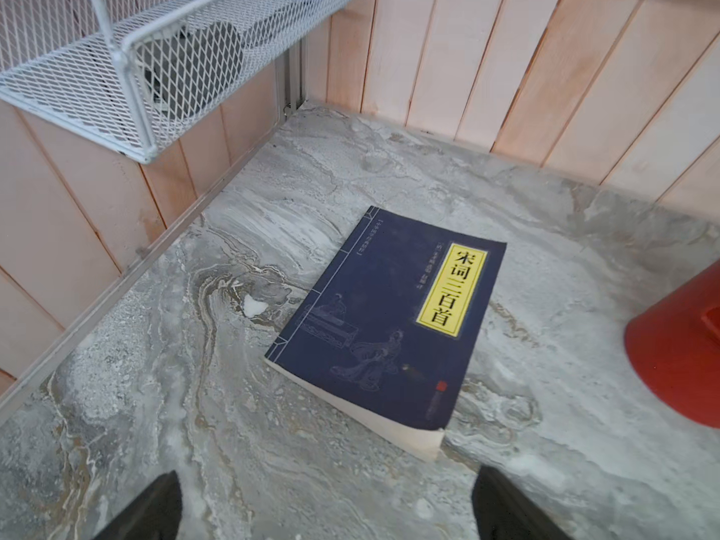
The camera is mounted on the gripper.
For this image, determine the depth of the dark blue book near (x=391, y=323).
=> 25.1 cm
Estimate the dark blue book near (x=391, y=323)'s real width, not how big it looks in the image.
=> 12.7 cm
